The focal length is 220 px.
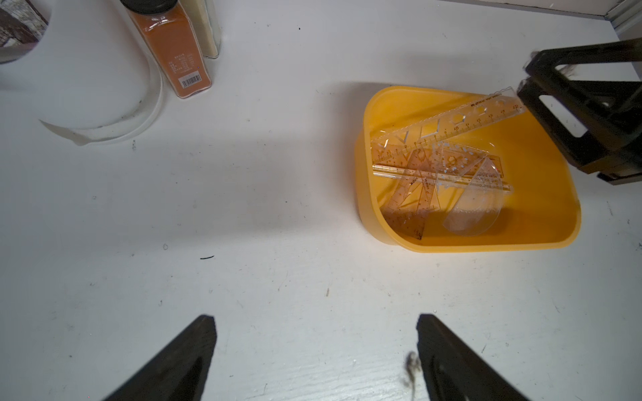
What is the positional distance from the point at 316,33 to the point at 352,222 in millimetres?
261

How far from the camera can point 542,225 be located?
258 mm

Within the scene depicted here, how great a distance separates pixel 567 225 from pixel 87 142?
503mm

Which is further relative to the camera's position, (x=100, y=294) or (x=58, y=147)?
(x=58, y=147)

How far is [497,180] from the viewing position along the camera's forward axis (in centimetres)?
29.9

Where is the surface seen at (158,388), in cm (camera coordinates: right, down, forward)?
(-4.4, 5.0, 6.2)

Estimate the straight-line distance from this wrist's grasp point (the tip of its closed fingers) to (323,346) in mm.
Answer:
158

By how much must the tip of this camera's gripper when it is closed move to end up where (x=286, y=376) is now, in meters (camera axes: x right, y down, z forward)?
(-0.029, 0.110, 0.118)

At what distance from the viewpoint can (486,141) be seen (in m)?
0.32

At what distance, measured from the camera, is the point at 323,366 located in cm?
22.1

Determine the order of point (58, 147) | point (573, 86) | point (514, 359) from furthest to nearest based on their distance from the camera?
1. point (514, 359)
2. point (58, 147)
3. point (573, 86)

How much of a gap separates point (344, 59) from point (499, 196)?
27.4cm

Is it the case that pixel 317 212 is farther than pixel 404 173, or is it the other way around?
pixel 404 173

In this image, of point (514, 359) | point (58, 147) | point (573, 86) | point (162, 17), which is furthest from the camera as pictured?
point (514, 359)

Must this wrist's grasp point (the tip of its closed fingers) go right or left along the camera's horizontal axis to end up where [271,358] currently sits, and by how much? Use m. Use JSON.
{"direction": "left", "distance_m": 0.044}

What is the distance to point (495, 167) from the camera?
0.30 meters

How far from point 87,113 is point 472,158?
0.42m

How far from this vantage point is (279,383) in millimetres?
211

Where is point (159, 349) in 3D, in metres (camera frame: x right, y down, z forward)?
(-0.142, 0.129, 0.202)

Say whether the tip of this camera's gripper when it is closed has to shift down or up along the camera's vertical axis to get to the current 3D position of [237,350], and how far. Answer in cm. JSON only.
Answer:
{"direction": "down", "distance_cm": 8.6}

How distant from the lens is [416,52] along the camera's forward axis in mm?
352

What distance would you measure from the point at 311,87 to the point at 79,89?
224 millimetres

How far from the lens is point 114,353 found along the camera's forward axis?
196mm

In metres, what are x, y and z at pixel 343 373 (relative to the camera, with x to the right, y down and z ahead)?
(0.026, 0.164, 0.222)

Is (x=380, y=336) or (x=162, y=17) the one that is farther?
(x=380, y=336)

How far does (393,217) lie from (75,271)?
0.32 metres

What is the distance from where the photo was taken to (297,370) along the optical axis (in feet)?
0.71
